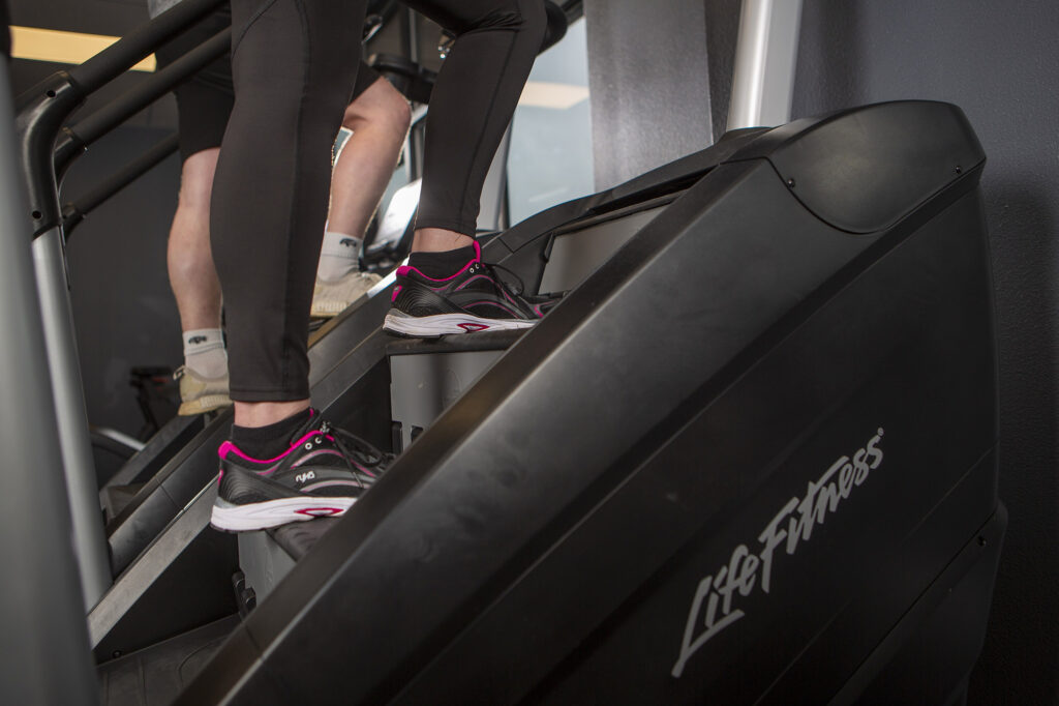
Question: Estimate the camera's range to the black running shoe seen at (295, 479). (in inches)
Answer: 46.0 inches

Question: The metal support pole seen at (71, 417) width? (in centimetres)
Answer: 5.0 centimetres

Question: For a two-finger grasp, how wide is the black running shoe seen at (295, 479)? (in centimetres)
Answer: 10.4 centimetres

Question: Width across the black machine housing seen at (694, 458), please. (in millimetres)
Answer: 602 millimetres

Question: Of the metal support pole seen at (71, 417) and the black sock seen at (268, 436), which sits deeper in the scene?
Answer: The metal support pole

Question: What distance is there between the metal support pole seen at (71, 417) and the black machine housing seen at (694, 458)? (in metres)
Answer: 1.008 metres

